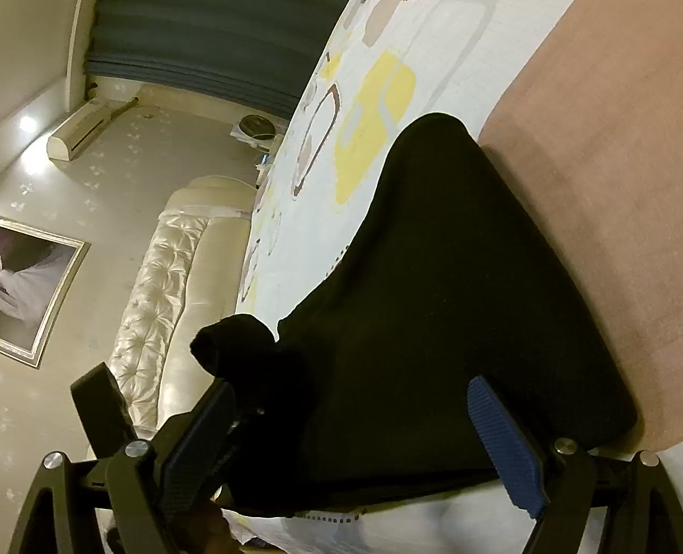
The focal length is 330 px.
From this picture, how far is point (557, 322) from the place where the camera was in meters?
0.09

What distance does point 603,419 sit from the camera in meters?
0.07

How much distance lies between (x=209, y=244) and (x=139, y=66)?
236.3 cm

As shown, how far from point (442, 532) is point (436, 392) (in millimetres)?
71

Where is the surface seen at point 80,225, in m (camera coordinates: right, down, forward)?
(-1.737, -0.365, 1.682)

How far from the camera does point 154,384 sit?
1.13m

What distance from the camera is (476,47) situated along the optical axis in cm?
18.2

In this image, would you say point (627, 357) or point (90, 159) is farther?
point (90, 159)

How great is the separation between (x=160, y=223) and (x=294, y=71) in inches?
70.14

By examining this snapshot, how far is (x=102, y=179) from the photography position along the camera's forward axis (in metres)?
1.97

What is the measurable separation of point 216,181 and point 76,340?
4.185ft

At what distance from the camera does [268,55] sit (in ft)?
7.73

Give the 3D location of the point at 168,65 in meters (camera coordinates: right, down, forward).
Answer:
(-1.618, -1.986, 2.313)

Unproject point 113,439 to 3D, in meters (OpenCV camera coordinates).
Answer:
(-0.128, 0.088, 0.135)

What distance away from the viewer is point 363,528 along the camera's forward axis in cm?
17.0

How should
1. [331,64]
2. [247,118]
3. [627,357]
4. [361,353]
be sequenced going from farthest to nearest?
[247,118]
[331,64]
[361,353]
[627,357]

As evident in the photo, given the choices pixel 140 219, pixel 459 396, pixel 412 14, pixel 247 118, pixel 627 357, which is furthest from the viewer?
pixel 247 118

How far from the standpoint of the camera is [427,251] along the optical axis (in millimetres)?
149

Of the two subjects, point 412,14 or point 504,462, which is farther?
point 412,14

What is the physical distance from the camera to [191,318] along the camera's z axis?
134.5 centimetres

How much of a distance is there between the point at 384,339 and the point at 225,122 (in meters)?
3.36

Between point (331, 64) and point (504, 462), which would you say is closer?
point (504, 462)

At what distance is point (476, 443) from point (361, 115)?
1.325ft
